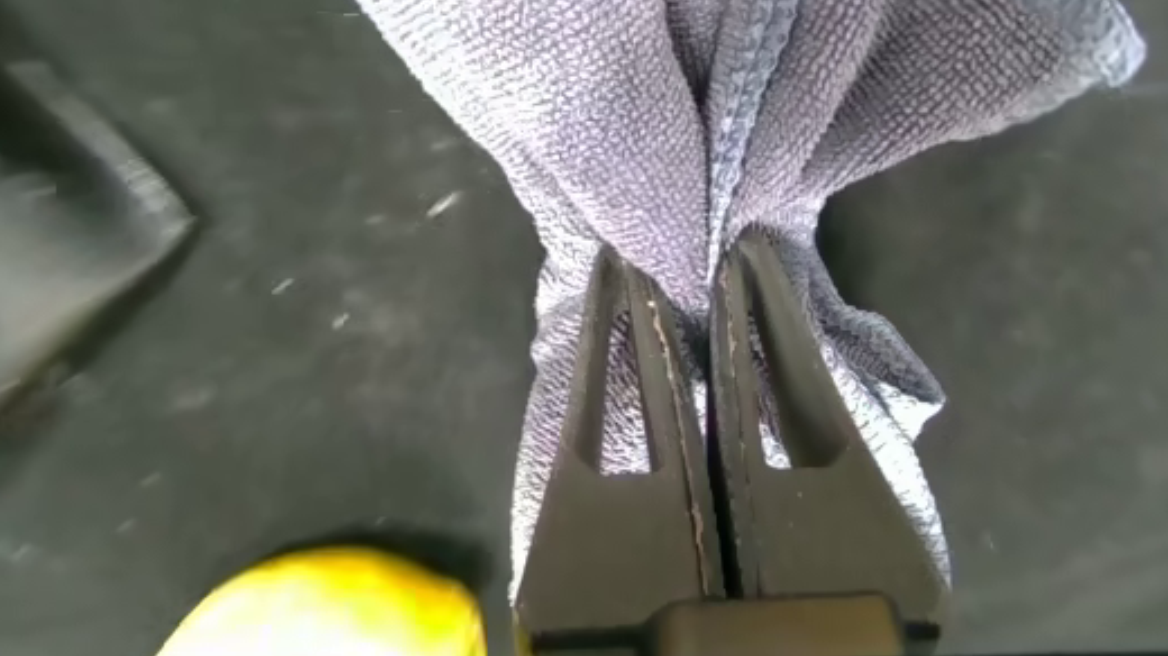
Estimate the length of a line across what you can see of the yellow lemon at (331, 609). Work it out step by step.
True size ≈ 6.4 cm
Edges: (192, 613), (475, 606)
Size in the image = √((475 - 192)² + (613 - 606)²) = 283 px
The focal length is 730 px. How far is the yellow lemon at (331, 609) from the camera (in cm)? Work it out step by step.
Depth = focal length × true size / size in the image = 730 × 6.4 / 283 = 16.5 cm
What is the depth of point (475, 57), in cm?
10.6
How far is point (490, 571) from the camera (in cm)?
18.9
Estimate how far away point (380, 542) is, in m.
0.180
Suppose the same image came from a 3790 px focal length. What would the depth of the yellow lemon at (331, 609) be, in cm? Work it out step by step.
Depth = focal length × true size / size in the image = 3790 × 6.4 / 283 = 85.7 cm
